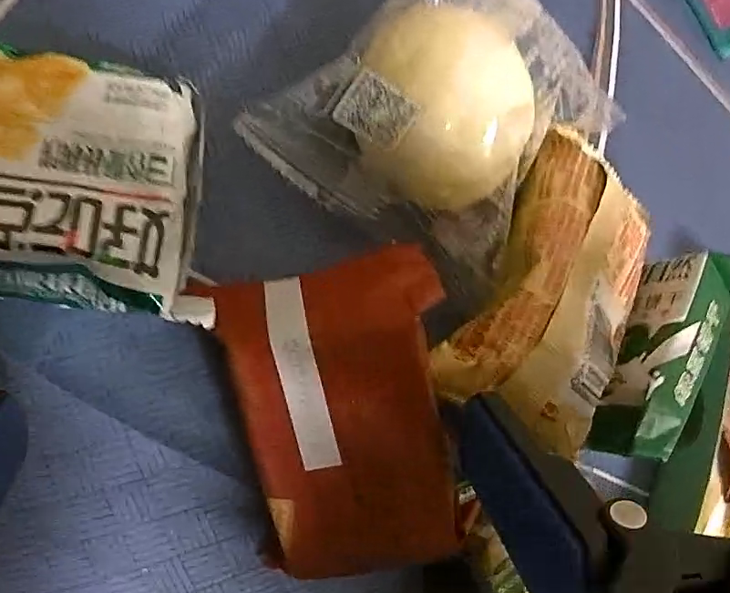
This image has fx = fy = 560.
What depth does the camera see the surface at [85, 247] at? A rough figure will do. 10 cm
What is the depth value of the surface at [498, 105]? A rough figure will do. 14 cm
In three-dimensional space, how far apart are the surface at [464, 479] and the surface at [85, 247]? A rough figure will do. 9 cm
